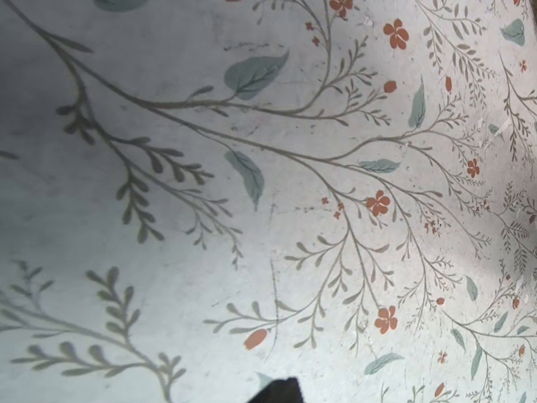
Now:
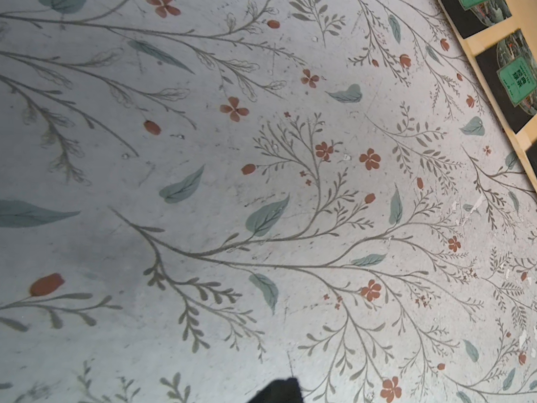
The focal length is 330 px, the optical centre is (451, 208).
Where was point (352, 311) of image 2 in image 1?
[354, 224]
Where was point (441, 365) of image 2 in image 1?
[440, 300]
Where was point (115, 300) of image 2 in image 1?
[5, 144]
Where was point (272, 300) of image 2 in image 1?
[255, 191]
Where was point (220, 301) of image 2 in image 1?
[182, 179]
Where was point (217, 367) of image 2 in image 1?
[175, 267]
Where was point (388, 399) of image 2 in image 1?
[382, 329]
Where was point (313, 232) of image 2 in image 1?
[316, 112]
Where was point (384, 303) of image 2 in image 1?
[390, 221]
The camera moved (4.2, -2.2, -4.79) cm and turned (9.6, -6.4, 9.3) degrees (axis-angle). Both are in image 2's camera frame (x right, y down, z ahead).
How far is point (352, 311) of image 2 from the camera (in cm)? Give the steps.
In image 1: (354, 224)
Lens distortion: small, but non-square pixels can throw off triangulation
Depth ≈ 24.3 cm
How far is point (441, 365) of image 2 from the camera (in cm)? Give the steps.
In image 1: (440, 300)
Lens distortion: small, but non-square pixels can throw off triangulation
Depth ≈ 28.5 cm
